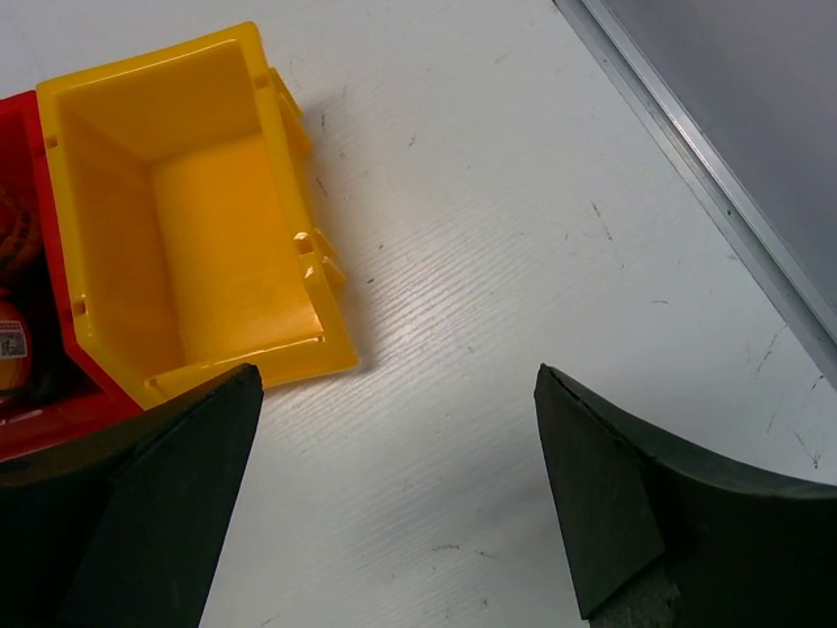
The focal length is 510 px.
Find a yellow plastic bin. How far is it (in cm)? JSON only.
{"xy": [202, 264], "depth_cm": 32.4}
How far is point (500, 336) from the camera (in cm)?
30.3
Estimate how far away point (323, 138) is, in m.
0.330
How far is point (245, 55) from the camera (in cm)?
25.5
